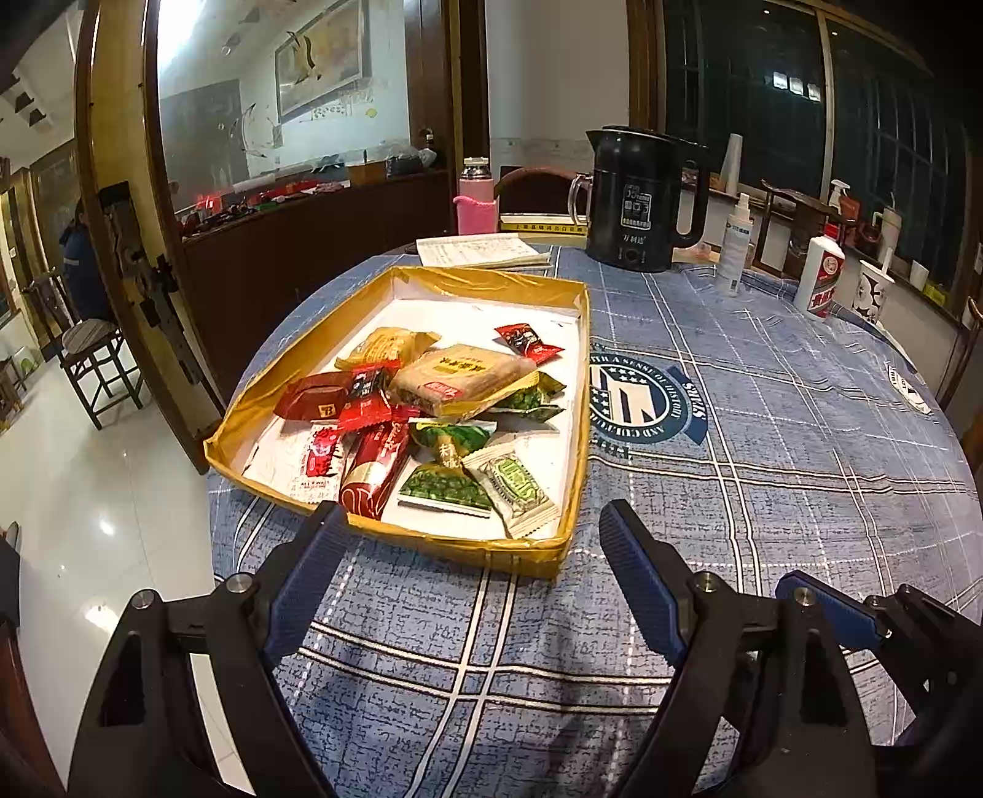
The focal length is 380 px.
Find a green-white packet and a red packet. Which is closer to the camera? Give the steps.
Green-white packet: pixel (496, 466), depth ≈ 20.9 cm
Red packet: pixel (523, 342), depth ≈ 33.8 cm
Depths: 20.9 < 33.8
Answer: green-white packet
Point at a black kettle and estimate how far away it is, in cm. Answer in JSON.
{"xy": [633, 186], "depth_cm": 47.6}
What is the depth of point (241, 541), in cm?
19.2
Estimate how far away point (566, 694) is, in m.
0.130
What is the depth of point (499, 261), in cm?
51.3
